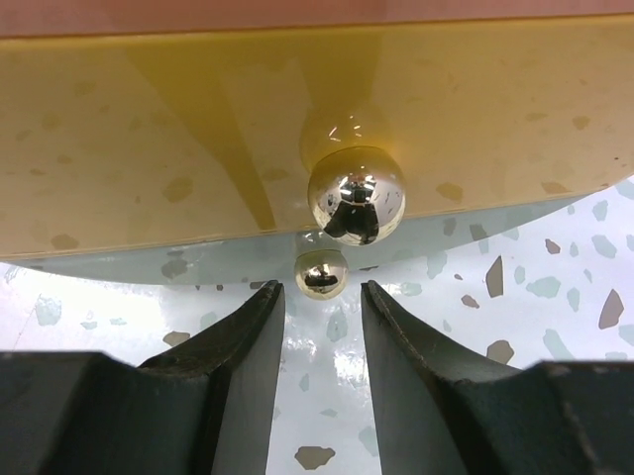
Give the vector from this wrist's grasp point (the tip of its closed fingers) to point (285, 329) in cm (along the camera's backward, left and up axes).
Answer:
(-6.4, 2.0, -2.9)

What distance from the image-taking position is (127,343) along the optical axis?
0.665 feet

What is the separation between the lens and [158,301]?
0.692 feet

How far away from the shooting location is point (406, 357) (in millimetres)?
78

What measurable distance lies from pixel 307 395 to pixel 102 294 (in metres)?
0.123

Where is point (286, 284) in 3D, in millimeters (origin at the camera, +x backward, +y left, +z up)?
(-221, 22, -23)

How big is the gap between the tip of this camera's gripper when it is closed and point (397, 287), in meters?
0.089

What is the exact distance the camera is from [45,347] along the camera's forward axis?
19.8cm

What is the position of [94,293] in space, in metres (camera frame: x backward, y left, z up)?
(-0.209, 0.125, -0.027)

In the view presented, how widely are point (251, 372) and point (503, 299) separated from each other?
7.51 inches

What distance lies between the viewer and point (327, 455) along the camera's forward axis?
196 mm

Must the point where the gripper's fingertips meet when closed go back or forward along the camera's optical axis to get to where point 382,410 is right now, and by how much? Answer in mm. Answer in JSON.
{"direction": "back", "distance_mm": 47}

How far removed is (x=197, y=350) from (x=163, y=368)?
0.013 m

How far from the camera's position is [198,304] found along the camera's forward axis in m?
0.213

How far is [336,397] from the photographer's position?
205 mm

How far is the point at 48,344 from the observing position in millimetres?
199

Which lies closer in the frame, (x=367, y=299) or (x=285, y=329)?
(x=367, y=299)

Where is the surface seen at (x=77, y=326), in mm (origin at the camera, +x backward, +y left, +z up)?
(-203, 130, -43)

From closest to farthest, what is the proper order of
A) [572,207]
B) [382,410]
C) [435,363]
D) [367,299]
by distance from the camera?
[435,363]
[382,410]
[367,299]
[572,207]

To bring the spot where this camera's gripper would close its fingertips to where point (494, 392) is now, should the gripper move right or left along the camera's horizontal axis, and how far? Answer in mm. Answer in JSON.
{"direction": "right", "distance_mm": 20}

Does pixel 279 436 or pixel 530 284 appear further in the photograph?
pixel 530 284

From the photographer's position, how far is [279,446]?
19.5 centimetres

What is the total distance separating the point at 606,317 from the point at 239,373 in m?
0.247

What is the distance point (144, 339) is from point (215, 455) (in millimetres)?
160

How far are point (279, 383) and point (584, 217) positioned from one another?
22.0 centimetres

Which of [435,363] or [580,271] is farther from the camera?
[580,271]

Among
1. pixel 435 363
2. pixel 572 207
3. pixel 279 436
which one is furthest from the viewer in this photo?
pixel 572 207
